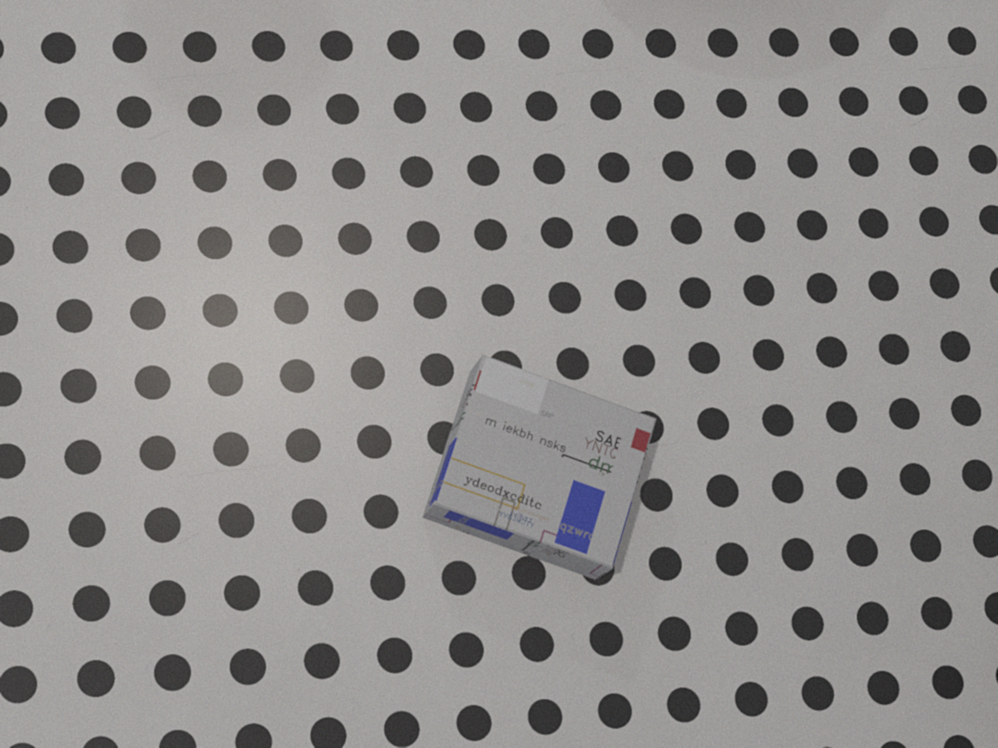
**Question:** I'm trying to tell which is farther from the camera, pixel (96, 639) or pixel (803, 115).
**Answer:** Pixel (803, 115)

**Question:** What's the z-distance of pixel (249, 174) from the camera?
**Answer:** Around 97.0 cm

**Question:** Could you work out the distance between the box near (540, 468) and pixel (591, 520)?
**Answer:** Around 3.2 cm

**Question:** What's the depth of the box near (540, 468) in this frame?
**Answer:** Around 93.2 cm

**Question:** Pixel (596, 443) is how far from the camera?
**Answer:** Around 94.1 cm

